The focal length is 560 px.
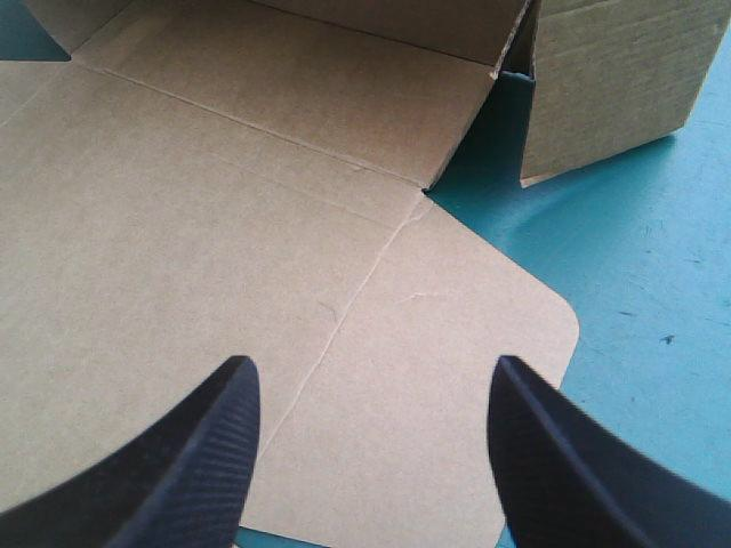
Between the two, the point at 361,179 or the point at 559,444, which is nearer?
the point at 559,444

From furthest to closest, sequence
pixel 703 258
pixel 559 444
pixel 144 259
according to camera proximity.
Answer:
pixel 144 259, pixel 703 258, pixel 559 444

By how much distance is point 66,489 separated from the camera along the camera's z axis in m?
0.072

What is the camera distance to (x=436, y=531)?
21.5cm

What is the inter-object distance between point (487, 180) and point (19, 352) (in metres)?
0.246

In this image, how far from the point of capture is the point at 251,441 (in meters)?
0.114

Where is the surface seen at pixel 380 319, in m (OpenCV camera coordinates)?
(0.008, 0.033, 0.262)

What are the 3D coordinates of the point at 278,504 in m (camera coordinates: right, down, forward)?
(-0.034, 0.102, 0.227)

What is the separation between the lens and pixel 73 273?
0.294 meters

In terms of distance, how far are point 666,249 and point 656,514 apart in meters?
0.226

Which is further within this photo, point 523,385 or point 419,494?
point 419,494

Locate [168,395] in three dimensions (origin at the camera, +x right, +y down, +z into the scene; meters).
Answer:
(-0.088, 0.067, 0.255)

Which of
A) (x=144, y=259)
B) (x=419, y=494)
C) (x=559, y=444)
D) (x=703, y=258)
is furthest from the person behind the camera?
(x=144, y=259)

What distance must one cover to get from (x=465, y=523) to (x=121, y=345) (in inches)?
6.82

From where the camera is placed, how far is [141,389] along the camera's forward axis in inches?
10.16

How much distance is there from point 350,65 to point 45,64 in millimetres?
209

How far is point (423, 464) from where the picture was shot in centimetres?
22.8

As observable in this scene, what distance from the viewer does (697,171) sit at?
28.2 cm

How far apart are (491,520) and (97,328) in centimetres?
19.9

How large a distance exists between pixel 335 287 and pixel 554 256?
0.105 meters

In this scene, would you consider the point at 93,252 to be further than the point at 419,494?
Yes

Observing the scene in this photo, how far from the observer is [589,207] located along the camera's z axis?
0.916 ft

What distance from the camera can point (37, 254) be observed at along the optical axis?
303 millimetres
